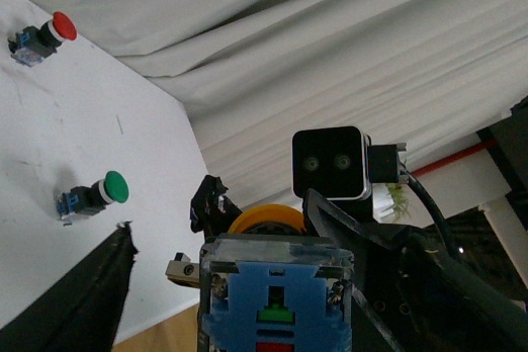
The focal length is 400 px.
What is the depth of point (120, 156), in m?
0.627
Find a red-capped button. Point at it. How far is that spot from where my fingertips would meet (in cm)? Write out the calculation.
Where the fingertips would meet: at (262, 230), depth ≈ 10.2 cm
Red-capped button: at (63, 25), depth ≈ 48.3 cm
Ahead = object depth - fingertip depth = 48.3 - 10.2 = 38.1 cm
Right of the fingertips ≈ -20.6 cm
Down from the fingertips ≈ -16.5 cm
Total distance = sqrt(ahead^2 + right^2 + down^2) = sqrt(38.1^2 + (-20.6)^2 + (-16.5)^2) = 46.3 cm
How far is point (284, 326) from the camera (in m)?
0.089
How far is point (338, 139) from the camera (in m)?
0.227
